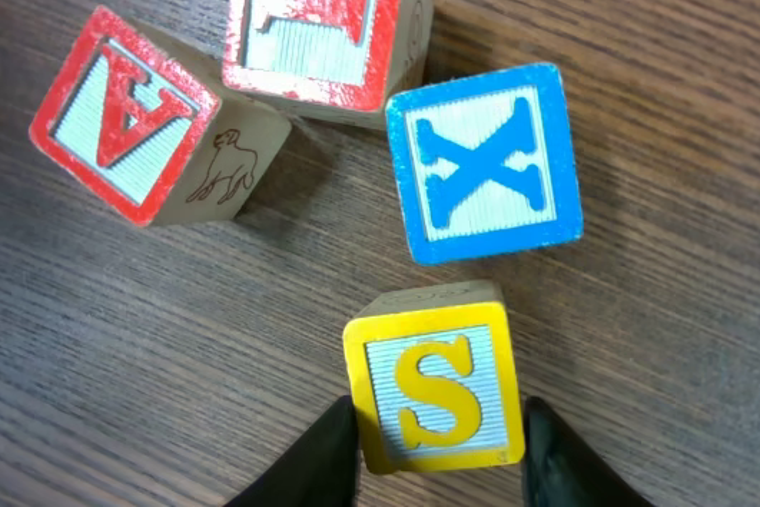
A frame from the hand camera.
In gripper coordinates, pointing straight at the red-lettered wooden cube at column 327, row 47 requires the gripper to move up.
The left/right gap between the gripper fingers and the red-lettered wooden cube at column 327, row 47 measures 1.9 cm left.
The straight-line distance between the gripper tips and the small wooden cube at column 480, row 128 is 5.8 cm.
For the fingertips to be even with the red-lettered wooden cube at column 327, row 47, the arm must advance 1.4 cm.
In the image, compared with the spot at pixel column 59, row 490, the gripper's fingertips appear higher.
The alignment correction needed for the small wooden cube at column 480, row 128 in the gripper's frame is 0.6 cm right and 5.7 cm up.
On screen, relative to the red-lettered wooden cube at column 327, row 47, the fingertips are lower.
